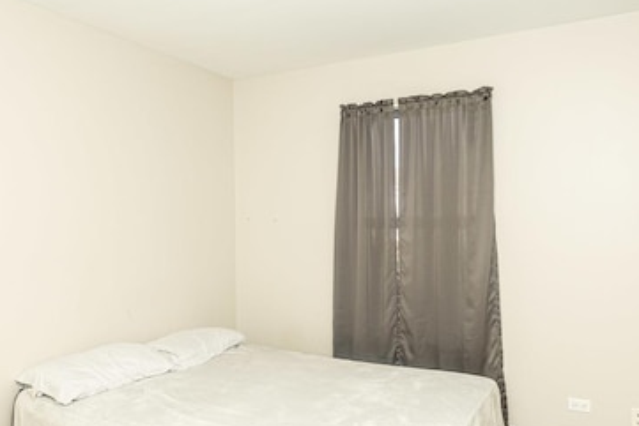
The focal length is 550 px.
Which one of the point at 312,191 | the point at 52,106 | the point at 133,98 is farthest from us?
the point at 312,191

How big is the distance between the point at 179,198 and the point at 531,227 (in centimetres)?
238

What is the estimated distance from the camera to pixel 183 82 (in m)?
4.07

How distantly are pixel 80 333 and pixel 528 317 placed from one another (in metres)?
2.76

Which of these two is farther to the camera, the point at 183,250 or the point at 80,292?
the point at 183,250

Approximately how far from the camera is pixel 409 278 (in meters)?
3.81

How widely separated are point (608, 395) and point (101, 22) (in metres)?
3.72

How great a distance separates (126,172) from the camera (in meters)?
3.51

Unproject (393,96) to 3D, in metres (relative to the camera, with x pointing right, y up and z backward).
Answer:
(0.51, 0.80, -4.01)

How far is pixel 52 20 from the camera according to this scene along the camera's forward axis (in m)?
3.12

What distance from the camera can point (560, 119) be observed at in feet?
11.5

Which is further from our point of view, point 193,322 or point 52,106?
point 193,322

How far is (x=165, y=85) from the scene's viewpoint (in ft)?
12.8

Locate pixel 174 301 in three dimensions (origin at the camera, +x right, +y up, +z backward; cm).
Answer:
(-104, -64, -385)

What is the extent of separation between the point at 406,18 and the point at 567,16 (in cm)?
93

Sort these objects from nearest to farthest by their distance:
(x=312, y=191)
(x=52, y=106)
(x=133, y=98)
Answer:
(x=52, y=106) < (x=133, y=98) < (x=312, y=191)

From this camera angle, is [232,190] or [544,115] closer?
[544,115]

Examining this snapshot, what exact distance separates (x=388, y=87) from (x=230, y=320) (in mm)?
2182

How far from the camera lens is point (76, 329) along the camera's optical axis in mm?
3101

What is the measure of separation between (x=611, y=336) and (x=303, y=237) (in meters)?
2.18

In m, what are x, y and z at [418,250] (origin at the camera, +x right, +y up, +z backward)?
(0.67, -0.27, -3.79)

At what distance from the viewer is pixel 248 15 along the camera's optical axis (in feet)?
10.7

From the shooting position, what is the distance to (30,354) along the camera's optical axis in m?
2.84
